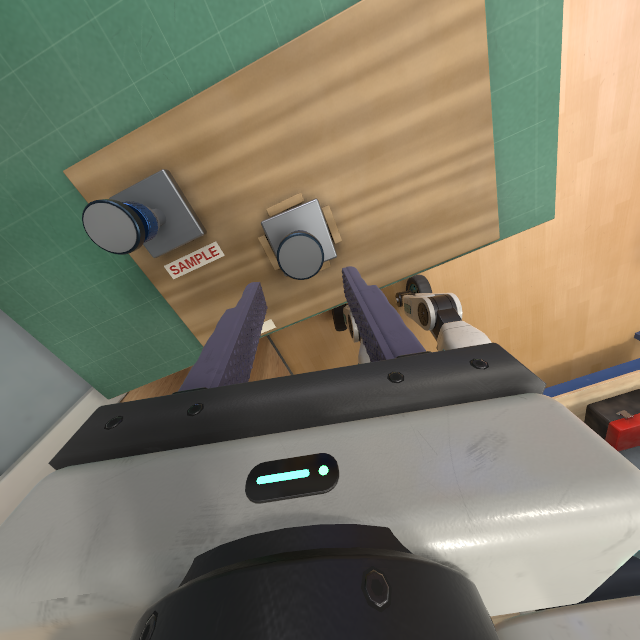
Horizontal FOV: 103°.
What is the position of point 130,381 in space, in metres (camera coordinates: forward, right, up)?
(0.435, -0.326, -0.106)

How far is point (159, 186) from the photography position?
0.917ft

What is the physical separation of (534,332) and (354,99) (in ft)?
5.840

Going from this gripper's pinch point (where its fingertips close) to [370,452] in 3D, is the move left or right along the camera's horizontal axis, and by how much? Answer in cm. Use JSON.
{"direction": "right", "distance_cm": 2.4}

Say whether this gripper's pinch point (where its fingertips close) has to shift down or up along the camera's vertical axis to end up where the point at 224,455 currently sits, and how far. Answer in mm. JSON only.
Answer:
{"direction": "down", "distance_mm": 57}

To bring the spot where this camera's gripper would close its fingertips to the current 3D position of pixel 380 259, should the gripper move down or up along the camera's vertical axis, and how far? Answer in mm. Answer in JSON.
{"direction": "up", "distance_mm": 58}

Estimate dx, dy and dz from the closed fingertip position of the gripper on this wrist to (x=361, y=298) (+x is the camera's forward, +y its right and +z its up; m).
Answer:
(-0.060, 0.037, -0.013)

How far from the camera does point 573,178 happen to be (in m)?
1.116

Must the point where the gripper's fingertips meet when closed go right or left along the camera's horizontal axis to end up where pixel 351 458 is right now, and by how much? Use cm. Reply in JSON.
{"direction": "right", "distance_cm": 2.0}

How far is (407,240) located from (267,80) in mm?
232

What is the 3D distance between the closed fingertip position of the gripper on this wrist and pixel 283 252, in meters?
0.055

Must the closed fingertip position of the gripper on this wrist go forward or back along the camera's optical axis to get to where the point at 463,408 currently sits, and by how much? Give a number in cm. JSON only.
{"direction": "back", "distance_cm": 14.6}

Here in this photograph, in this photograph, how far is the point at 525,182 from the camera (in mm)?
326

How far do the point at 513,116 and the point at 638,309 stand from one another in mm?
2025

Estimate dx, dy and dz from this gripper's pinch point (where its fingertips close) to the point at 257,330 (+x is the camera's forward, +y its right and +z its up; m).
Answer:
(-0.038, -0.028, -0.033)

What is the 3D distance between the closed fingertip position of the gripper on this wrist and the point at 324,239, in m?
0.136

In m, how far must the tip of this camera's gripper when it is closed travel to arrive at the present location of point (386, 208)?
0.188

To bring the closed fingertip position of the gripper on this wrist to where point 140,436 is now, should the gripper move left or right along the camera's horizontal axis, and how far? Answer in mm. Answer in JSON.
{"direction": "left", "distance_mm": 34}

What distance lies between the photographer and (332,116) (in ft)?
0.890

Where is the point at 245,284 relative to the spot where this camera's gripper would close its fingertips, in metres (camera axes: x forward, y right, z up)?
(0.148, -0.091, 0.024)
